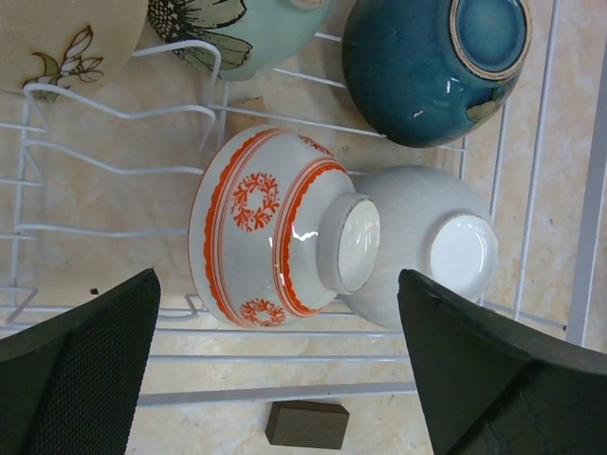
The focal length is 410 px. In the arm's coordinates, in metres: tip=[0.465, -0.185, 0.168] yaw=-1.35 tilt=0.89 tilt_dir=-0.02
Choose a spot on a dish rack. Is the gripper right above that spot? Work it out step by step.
Dish rack: at (596, 142)
Where the gripper would land: (256, 270)
Offset right in the image ~ 0.207 m
Offset up in the image ~ 0.070 m
Image right, in the arm's axes = (cos(yaw), sin(yaw)) = (cos(-1.35), sin(-1.35)) = (0.219, -0.976)
Image up, in the arm's axes = (-sin(yaw), cos(yaw)) = (0.976, 0.219)
Move = offset right * image right + offset up * image up = 0.207 * (0.219, -0.976) + 0.070 * (0.976, 0.219) = (0.114, -0.187) m
Goal = tip + move = (0.465, -0.185) + (0.114, -0.187) = (0.579, -0.372) m
Length of the move = sqrt(0.114**2 + (-0.187)**2) = 0.219 m
Lined up (within 0.02 m)? 0.219 >= 0.02, so no
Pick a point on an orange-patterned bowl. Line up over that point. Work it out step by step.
Orange-patterned bowl: at (259, 227)
Where the gripper would land: (256, 270)
Offset right in the image ~ 0.000 m
Offset up in the image ~ 0.019 m
Image right, in the arm's axes = (cos(yaw), sin(yaw)) = (cos(-1.35), sin(-1.35)) = (0.219, -0.976)
Image up, in the arm's axes = (-sin(yaw), cos(yaw)) = (0.976, 0.219)
Move = offset right * image right + offset up * image up = 0.000 * (0.219, -0.976) + 0.019 * (0.976, 0.219) = (0.019, 0.004) m
Goal = tip + move = (0.465, -0.185) + (0.019, 0.004) = (0.484, -0.181) m
Length of the move = sqrt(0.019**2 + 0.004**2) = 0.019 m
Lined up before the move (within 0.02 m)? 0.019 < 0.02, so yes
